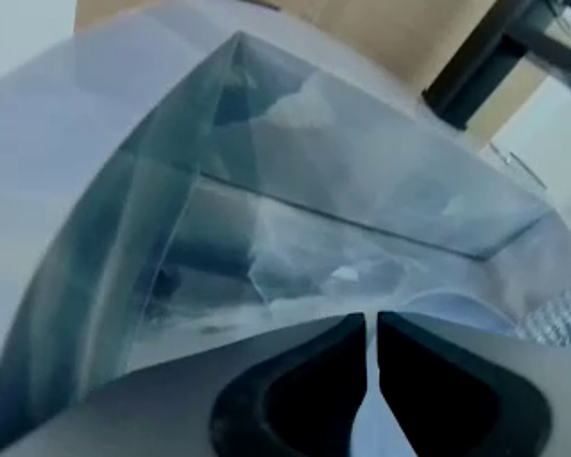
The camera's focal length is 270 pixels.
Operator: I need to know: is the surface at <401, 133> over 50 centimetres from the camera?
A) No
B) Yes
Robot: A
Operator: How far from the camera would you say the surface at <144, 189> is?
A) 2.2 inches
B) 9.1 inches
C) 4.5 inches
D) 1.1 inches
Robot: C
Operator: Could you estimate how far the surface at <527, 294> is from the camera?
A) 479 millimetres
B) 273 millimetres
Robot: B
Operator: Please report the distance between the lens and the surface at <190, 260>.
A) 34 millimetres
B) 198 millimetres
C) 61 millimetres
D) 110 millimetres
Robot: B
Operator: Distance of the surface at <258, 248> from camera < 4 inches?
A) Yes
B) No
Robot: B
